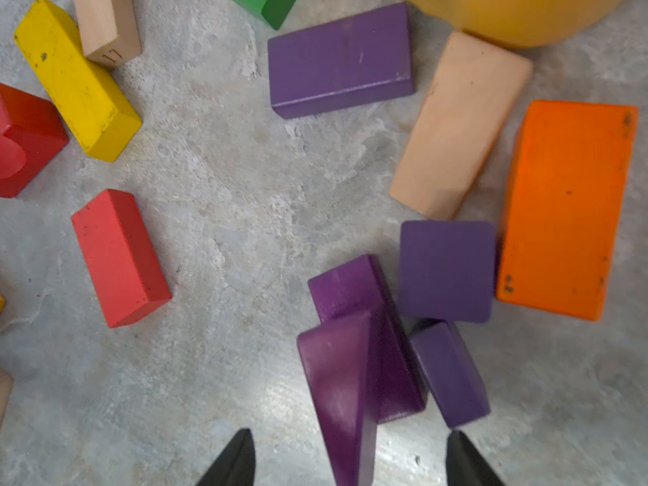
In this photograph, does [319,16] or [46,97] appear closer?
[319,16]

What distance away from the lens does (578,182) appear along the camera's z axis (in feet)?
0.305

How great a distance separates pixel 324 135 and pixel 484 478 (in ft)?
0.429

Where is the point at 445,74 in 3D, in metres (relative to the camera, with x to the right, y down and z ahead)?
(0.044, -0.056, 0.121)

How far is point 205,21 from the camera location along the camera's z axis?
0.183 m

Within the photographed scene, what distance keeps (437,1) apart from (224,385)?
0.574 ft

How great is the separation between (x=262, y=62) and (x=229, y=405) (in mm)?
153

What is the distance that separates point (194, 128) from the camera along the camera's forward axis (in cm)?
18.3

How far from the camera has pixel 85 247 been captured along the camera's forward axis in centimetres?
18.5

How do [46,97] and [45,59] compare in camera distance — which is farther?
[46,97]

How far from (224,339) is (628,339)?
16.7 centimetres

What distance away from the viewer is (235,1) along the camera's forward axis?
0.164 m

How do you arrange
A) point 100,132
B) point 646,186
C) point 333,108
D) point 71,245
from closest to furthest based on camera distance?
point 646,186 < point 333,108 < point 100,132 < point 71,245

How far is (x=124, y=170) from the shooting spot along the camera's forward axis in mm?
200

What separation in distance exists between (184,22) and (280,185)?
0.099 metres

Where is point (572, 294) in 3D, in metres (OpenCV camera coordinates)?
(0.073, 0.014, 0.094)

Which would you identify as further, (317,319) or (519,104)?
(317,319)

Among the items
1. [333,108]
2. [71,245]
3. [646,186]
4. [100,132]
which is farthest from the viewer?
[71,245]

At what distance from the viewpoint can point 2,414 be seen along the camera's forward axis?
0.740ft

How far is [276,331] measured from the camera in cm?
16.2

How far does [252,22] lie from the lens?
173 millimetres

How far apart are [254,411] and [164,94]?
0.156 m

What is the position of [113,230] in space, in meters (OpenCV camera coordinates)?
(-0.100, -0.005, 0.179)
